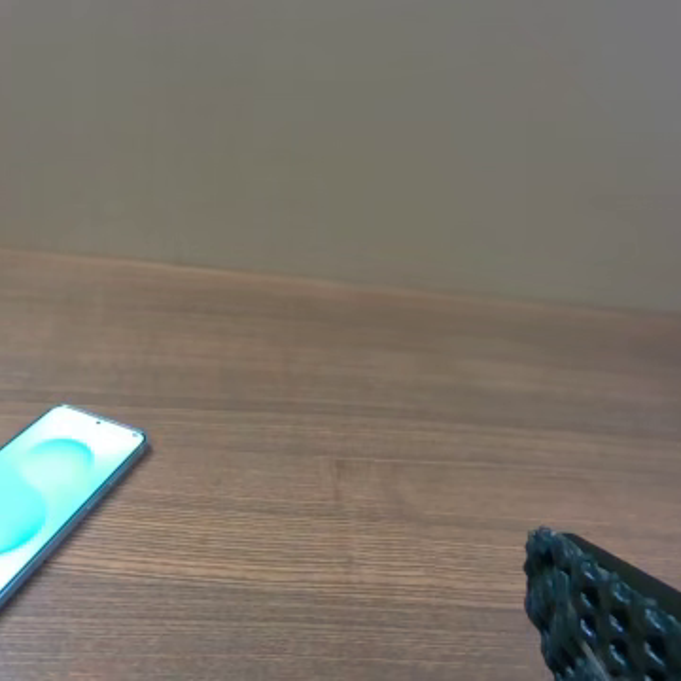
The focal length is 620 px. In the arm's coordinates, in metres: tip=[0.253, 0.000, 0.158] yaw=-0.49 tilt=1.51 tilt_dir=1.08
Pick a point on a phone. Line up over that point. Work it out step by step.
Phone: at (23, 498)
Spot straight below the gripper: below the picture
Offset right in the picture ~ -0.104 m
Offset up in the picture ~ 0.172 m
Picture right, in the arm's axes = (cos(yaw), sin(yaw)) = (cos(-0.49), sin(-0.49)) = (0.882, -0.471)
Picture up, in the arm's axes = (-sin(yaw), cos(yaw)) = (0.471, 0.882)
Move = offset right * picture right + offset up * picture up = -0.104 * (0.882, -0.471) + 0.172 * (0.471, 0.882) = (-0.011, 0.201) m
New position = tip + move = (0.253, 0.000) + (-0.011, 0.201) = (0.242, 0.201) m
Length of the move = sqrt((-0.011)**2 + 0.201**2) = 0.201 m
Lined up before moving (within 0.02 m)? 0.201 >= 0.02, so no
